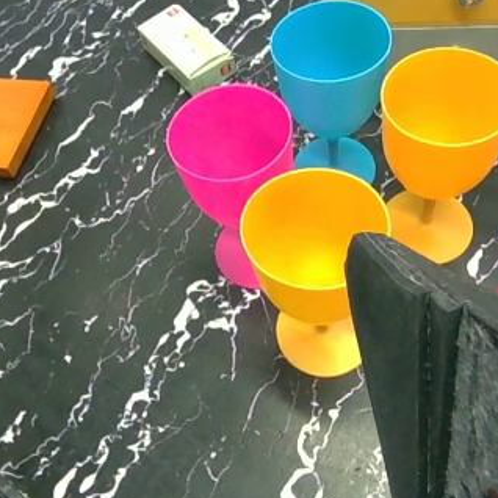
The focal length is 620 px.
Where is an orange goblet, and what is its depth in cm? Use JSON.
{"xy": [450, 97], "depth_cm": 42.7}
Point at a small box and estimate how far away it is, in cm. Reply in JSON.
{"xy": [188, 50], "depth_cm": 64.7}
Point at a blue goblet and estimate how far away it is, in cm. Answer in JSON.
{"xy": [331, 46], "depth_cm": 47.7}
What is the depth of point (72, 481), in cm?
45.7
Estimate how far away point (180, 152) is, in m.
0.425
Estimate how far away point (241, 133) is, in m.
0.453
